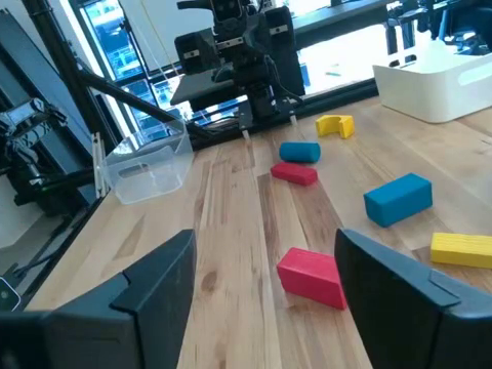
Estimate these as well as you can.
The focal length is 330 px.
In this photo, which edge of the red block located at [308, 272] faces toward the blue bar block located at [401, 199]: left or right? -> Right
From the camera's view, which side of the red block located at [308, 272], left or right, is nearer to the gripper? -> Left
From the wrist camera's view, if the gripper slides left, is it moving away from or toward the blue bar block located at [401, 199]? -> Away from
